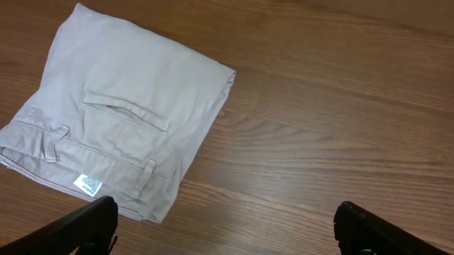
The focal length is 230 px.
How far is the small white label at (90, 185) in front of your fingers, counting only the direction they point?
That'd be 18.3 centimeters.
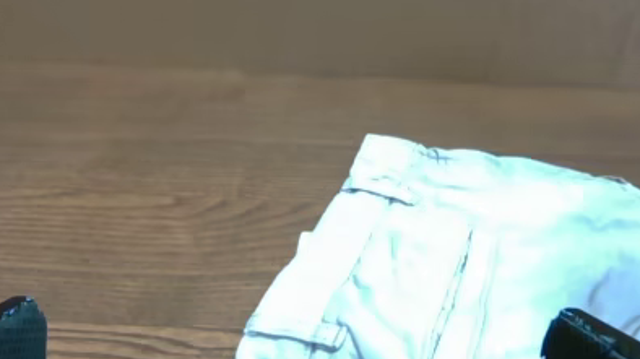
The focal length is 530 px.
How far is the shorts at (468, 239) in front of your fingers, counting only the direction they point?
That'd be 19.6 centimeters.
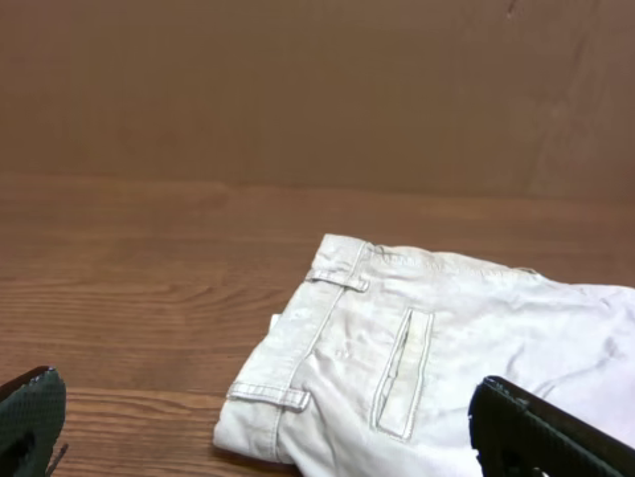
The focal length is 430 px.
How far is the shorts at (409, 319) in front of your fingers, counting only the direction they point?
That'd be 19.7 centimeters.
